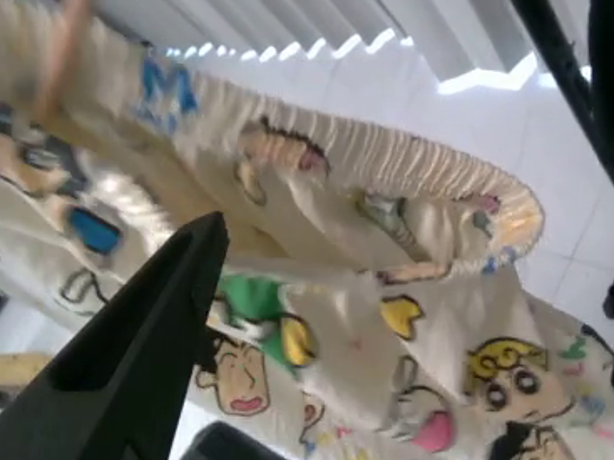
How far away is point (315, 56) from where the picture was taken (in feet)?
7.628

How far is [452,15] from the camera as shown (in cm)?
152.0

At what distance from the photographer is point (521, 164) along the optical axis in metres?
1.412

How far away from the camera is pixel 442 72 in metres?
1.755

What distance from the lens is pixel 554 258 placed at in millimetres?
1243

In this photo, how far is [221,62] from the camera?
2919 millimetres

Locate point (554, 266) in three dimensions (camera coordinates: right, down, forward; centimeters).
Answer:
(60.1, 8.9, 123.5)

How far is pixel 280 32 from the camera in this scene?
94.21 inches

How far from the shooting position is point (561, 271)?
121.9cm

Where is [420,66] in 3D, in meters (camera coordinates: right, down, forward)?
(0.399, -0.570, 1.841)

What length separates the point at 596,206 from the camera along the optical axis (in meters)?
1.215

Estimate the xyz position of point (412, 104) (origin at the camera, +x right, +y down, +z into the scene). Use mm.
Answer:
(361, -426, 1800)

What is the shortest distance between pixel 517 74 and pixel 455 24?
0.235 metres

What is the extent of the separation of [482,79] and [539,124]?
28.4 centimetres
